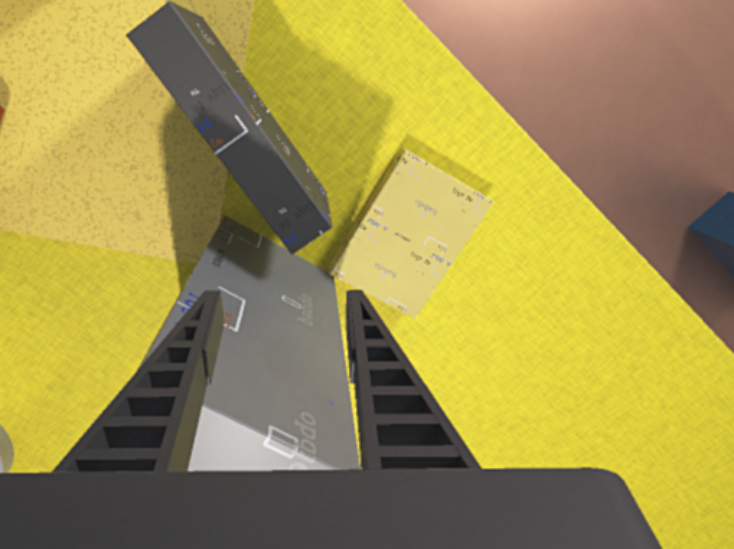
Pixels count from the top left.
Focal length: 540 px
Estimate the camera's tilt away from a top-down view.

23 degrees.

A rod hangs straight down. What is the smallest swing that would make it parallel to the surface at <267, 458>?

90 degrees.

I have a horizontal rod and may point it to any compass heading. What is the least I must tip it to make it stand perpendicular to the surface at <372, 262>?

90 degrees.

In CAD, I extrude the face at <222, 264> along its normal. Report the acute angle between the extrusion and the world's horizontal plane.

0 degrees.

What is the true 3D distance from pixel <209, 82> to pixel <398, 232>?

8 in.

